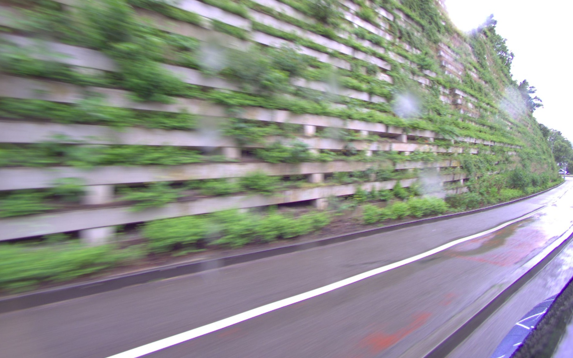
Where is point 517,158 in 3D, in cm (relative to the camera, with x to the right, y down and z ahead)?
(1846, -158, 2445)

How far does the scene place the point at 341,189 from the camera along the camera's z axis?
7933 millimetres

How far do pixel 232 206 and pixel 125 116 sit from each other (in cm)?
235

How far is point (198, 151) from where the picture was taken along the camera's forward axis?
5.90 meters

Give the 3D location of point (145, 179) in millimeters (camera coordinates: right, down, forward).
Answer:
(-2275, 10, 4876)

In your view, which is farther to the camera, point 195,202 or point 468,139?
point 468,139

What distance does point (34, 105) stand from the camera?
13.2ft

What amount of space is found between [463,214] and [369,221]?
477cm

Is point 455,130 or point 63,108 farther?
point 455,130

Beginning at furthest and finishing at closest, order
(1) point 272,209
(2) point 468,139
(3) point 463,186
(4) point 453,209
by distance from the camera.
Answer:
(2) point 468,139 → (3) point 463,186 → (4) point 453,209 → (1) point 272,209

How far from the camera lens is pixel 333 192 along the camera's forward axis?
25.3 feet

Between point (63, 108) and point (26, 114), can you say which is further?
point (63, 108)

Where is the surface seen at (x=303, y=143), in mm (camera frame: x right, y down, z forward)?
(413, -841, 7360)

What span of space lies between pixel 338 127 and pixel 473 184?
8006 mm

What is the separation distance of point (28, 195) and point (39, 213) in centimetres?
33

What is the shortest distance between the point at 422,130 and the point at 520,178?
40.5 feet

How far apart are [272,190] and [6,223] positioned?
403cm

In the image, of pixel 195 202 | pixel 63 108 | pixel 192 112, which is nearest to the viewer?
pixel 63 108

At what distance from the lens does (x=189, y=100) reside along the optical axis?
558 cm

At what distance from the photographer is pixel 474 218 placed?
9.58m

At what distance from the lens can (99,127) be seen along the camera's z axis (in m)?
4.51

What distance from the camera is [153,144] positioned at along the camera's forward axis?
16.8 feet

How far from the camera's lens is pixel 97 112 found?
13.9ft
